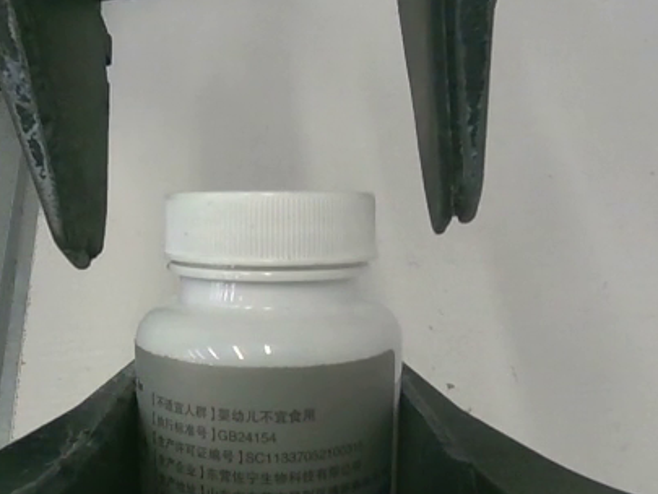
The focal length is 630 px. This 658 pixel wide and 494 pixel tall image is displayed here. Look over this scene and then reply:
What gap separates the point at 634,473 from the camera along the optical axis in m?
0.318

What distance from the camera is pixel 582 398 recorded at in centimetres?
33.9

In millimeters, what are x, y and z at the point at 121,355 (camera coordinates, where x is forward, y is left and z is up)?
(335, 114, -59)

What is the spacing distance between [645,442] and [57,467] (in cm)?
32.4

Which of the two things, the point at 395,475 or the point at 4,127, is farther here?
the point at 4,127

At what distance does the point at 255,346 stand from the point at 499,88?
0.417 metres

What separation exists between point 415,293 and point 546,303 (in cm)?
7.5

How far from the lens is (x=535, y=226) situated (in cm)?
40.2

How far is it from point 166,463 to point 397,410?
47 millimetres

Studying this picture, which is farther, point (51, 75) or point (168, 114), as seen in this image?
point (168, 114)

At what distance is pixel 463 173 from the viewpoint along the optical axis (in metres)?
0.114

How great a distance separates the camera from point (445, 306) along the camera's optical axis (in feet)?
1.199

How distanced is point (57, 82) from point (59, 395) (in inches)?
9.90

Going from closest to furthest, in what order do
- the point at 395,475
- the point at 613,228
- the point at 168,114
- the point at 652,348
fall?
the point at 395,475 < the point at 652,348 < the point at 613,228 < the point at 168,114

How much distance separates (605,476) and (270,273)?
283 mm

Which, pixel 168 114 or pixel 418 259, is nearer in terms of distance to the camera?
pixel 418 259

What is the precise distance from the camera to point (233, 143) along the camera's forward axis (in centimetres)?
42.6

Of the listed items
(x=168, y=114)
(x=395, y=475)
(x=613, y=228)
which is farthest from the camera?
(x=168, y=114)

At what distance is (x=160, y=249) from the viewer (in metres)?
0.375

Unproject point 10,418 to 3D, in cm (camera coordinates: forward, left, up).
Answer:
(31.1, 16.6, -8.9)

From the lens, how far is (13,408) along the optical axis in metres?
0.314

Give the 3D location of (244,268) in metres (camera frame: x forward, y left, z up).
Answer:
(0.101, 0.014, -0.004)

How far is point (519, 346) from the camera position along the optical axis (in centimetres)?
35.4
